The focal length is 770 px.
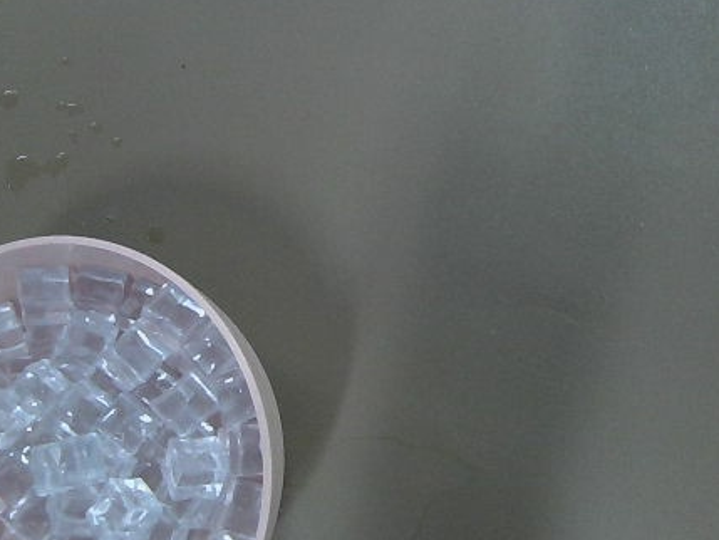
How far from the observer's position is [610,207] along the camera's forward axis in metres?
0.38

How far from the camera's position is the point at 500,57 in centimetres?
39.8

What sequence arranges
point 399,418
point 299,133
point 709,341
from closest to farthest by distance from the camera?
point 709,341
point 399,418
point 299,133

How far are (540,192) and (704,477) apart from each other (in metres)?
0.16

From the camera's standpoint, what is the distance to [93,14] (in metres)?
0.46

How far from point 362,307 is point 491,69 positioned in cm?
14.0

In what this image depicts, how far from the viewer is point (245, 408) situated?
1.142 feet

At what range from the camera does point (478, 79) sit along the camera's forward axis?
400 mm

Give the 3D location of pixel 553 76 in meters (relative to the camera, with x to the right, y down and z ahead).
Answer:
(0.099, -0.099, 0.390)

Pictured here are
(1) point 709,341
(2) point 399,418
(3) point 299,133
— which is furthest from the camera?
(3) point 299,133

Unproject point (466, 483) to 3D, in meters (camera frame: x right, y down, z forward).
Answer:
(0.053, 0.105, 0.380)

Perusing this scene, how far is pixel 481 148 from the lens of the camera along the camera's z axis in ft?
1.30

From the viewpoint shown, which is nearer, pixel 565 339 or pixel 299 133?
pixel 565 339

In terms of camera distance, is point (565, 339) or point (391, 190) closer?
point (565, 339)

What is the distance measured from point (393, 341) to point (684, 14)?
0.718 feet

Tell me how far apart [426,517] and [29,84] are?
33.4cm

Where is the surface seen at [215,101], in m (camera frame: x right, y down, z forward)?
(-0.080, -0.094, 0.434)

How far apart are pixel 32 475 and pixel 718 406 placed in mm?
319

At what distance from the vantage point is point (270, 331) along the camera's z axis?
41.3cm

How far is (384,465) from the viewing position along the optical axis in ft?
1.28

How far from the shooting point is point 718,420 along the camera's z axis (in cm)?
35.6

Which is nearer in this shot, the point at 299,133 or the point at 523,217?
the point at 523,217

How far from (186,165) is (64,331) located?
0.376 feet
